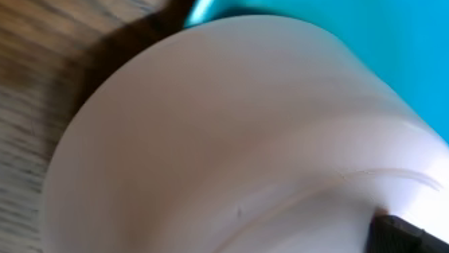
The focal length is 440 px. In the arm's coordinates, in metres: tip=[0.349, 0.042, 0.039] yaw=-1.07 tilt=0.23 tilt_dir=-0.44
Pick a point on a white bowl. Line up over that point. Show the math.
White bowl: pixel (242, 146)
Spot straight below the gripper: (157, 232)
Error right in the picture ≈ 0.014 m
Error up in the picture ≈ 0.025 m
Picture right, in the arm's axes = (cos(yaw), sin(yaw)) = (cos(-1.07), sin(-1.07)) = (0.480, -0.877)
Picture up, in the arm's axes = (-sin(yaw), cos(yaw)) = (0.877, 0.480)
Move = error right × picture right + error up × picture up = 0.014 × (0.480, -0.877) + 0.025 × (0.877, 0.480) = (0.029, 0.000) m
Target = tip + move = (0.349, 0.042) + (0.029, 0.000) = (0.378, 0.042) m
Distance to move = √(0.029² + 0.000²) = 0.029 m
Lined up already (within 0.02 m)? 0.029 ≥ 0.02, so no
